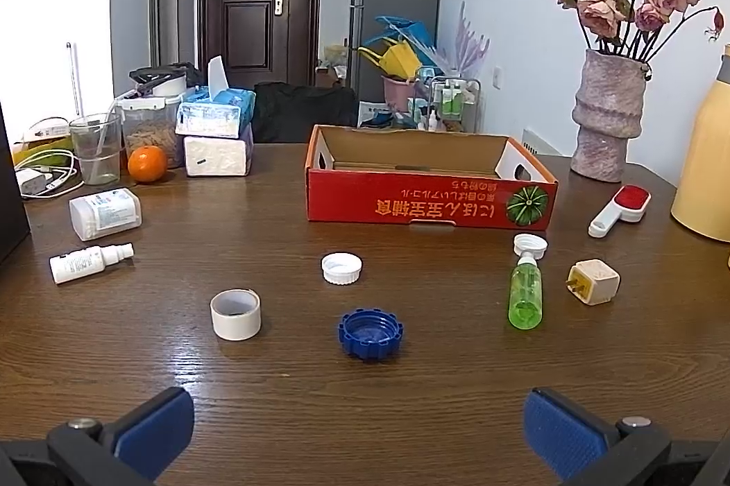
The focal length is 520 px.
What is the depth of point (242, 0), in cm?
438.9
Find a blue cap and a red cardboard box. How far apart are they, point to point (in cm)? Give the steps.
Blue cap: at (368, 335), depth ~ 44.3 cm
Red cardboard box: at (361, 175), depth ~ 62.5 cm
Offset across the image ~ 16.8 cm
Depth offset = 62.5 - 44.3 = 18.2 cm
Total distance = sqrt(offset across the image**2 + depth offset**2) = sqrt(16.8**2 + 18.2**2) = 24.8 cm
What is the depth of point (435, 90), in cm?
227.3
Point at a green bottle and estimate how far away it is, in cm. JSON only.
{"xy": [527, 294], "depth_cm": 48.1}
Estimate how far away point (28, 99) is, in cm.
257.8
